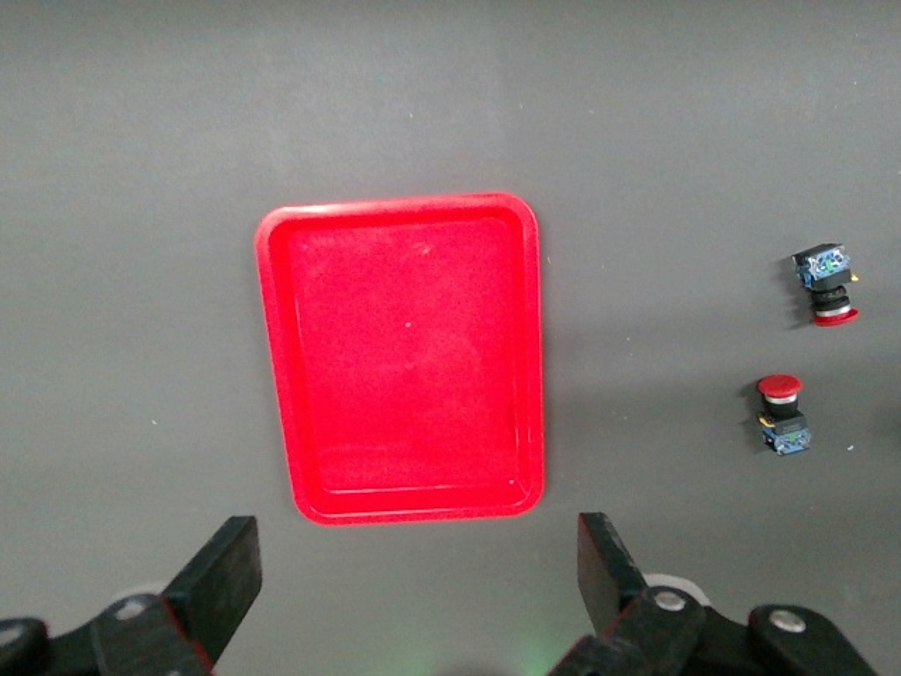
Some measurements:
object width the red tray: 0.267 m
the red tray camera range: 0.549 m
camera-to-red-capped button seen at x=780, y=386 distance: 0.550 m
